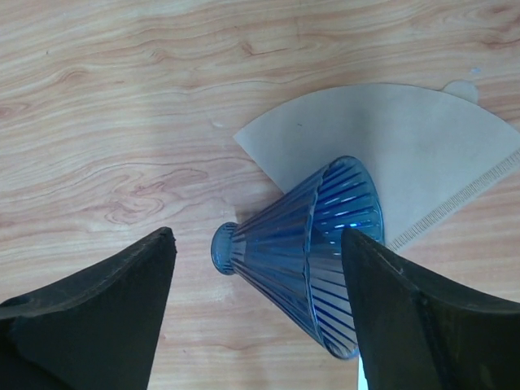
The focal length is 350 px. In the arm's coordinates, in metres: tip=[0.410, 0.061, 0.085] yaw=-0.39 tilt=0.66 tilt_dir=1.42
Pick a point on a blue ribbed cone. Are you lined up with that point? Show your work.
Blue ribbed cone: pixel (278, 250)
Where the gripper would land, going straight down: (255, 220)
Error right in the image ≈ 0.014 m
Error up in the image ≈ -0.005 m
Image right, in the arm's axes = (cos(yaw), sin(yaw)) = (cos(-0.39), sin(-0.39)) = (0.925, -0.380)
Image up, in the arm's axes = (-sin(yaw), cos(yaw)) = (0.380, 0.925)
Move = error right · image right + error up · image up = 0.014 · (0.925, -0.380) + (-0.005) · (0.380, 0.925) = (0.011, -0.010) m
New position = tip + move = (0.410, 0.061) + (0.011, -0.010) = (0.421, 0.051) m
Length of the move = √(0.011² + (-0.010)²) = 0.015 m
Lined up (within 0.02 m)? 0.015 < 0.02, so yes
